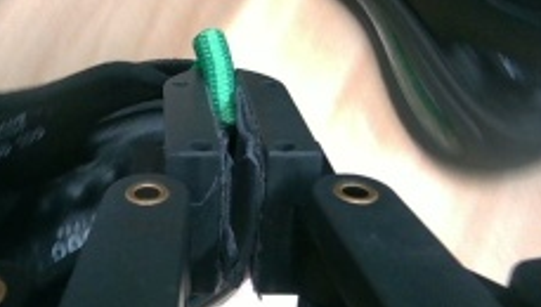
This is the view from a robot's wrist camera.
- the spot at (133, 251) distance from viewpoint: 7 cm.
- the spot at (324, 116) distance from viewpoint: 21 cm.
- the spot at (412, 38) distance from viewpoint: 20 cm.
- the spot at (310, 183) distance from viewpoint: 9 cm.
